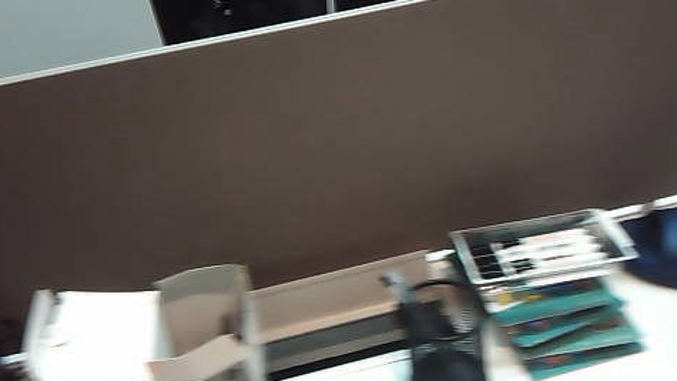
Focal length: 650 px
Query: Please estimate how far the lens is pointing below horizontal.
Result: 30°
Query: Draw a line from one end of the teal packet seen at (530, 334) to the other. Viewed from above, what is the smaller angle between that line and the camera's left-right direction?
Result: 8°
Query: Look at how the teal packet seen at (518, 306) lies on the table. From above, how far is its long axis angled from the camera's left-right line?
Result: 5°
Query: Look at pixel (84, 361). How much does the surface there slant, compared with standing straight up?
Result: 68°
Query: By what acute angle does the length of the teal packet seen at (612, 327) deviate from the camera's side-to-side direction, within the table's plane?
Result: 9°
